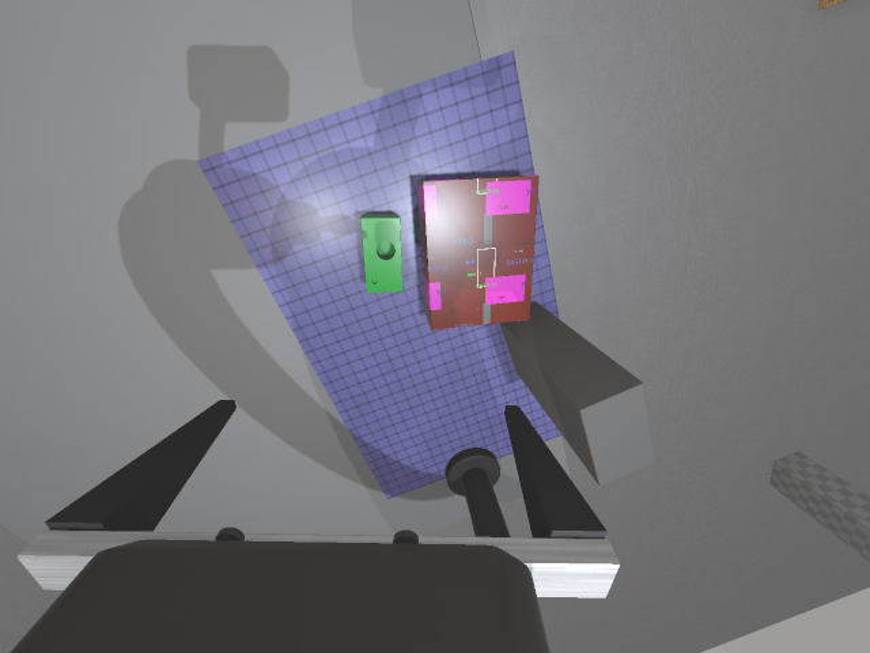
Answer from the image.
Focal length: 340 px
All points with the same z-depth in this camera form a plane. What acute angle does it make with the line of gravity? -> ~65°
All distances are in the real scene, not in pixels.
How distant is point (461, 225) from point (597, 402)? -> ~21.5 cm
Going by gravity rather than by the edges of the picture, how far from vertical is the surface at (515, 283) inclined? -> ~90°
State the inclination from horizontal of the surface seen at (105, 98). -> ~0°
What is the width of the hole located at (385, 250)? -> ~2.0 cm
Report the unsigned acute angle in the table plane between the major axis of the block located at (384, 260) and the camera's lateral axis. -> ~90°
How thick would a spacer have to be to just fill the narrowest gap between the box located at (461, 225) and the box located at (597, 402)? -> ~0.6 cm
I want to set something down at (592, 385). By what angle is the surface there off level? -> ~90°
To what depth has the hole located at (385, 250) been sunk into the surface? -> ~2.4 cm
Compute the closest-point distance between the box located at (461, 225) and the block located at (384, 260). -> ~2.5 cm
